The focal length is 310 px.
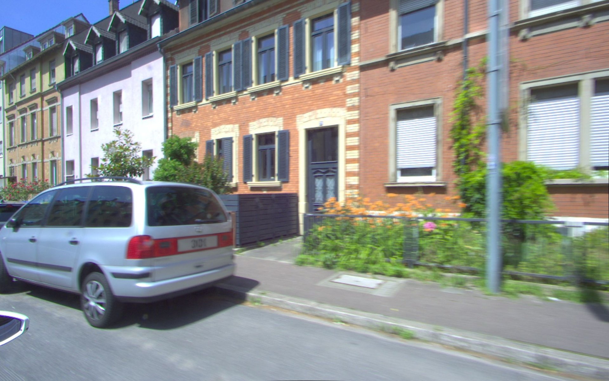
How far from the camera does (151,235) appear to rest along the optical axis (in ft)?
11.5

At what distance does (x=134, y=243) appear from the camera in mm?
3459

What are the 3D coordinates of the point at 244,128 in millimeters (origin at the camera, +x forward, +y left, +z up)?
(11292, 2211, 2348)

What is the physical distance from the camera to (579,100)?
6.33 m

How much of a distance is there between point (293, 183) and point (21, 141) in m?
24.9

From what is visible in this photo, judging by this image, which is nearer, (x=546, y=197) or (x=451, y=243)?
(x=451, y=243)

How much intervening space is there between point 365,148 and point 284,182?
2.97 m

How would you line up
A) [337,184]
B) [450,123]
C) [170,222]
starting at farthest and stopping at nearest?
[337,184], [450,123], [170,222]

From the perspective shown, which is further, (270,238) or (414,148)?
(270,238)

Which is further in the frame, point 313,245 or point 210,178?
point 210,178

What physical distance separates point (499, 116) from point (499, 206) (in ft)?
4.02

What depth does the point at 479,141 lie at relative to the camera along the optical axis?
22.9 feet

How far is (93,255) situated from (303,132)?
7130 mm

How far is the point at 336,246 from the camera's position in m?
6.25

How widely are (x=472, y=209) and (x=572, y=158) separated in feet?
6.85

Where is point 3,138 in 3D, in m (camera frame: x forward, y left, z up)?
(26.06, 25.20, 4.60)

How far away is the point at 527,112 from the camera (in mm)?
6659

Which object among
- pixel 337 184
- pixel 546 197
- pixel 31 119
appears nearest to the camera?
pixel 546 197

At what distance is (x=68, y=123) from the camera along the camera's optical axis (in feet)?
62.1

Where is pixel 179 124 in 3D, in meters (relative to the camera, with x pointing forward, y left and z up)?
(13.31, 5.35, 2.94)

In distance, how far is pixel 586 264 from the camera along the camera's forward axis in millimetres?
4252

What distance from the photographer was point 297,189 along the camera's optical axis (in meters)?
10.0

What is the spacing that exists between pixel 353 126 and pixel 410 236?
412 centimetres
